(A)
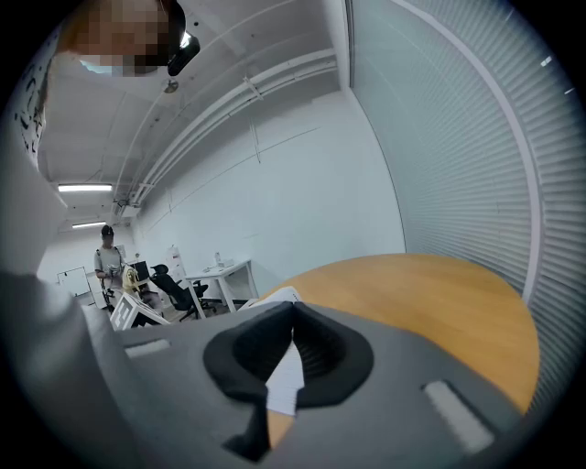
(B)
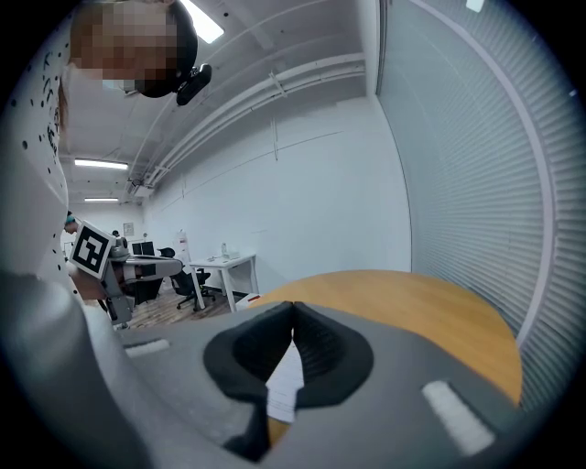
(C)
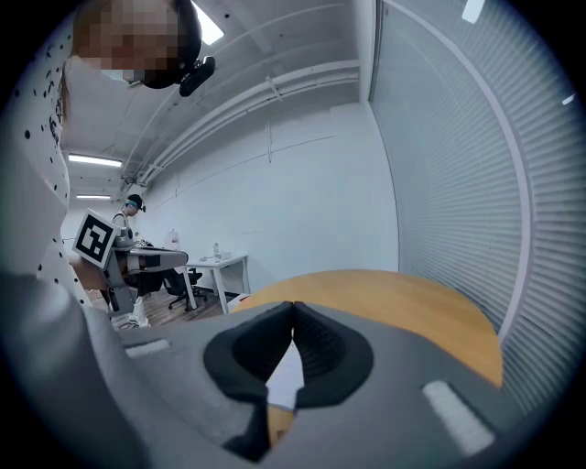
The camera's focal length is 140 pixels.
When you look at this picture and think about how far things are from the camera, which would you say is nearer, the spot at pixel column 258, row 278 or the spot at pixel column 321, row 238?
The spot at pixel column 321, row 238.

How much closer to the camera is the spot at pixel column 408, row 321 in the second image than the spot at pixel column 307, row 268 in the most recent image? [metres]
1.40 m.

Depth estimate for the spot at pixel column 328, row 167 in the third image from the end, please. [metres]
1.51 m.

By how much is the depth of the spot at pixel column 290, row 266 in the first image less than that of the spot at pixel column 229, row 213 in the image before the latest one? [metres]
0.33 m.

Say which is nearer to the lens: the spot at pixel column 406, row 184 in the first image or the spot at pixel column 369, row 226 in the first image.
The spot at pixel column 406, row 184 in the first image.

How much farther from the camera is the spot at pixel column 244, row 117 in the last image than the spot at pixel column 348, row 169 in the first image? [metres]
0.47 m.

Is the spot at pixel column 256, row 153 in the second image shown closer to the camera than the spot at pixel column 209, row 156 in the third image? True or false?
True.

